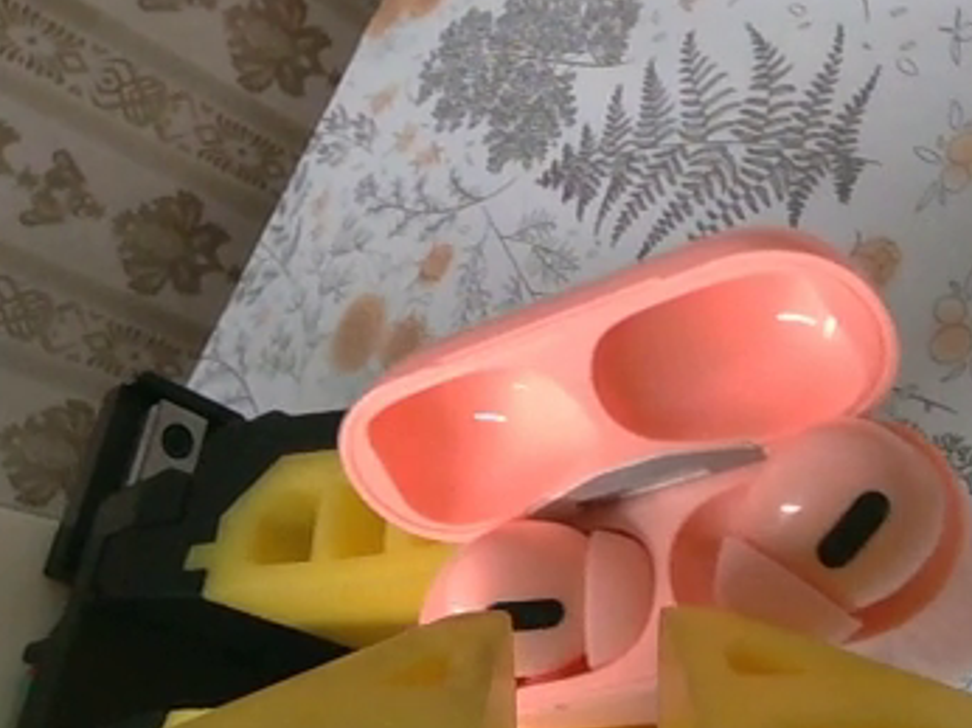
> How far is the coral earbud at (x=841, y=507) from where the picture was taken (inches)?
4.0 inches.
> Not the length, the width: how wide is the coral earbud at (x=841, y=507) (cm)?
1.7 centimeters.
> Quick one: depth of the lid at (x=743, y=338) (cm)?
10.5 centimeters.
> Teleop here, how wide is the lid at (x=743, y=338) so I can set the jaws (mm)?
18 millimeters.
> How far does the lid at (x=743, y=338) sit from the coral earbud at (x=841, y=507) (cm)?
1.8 centimeters.
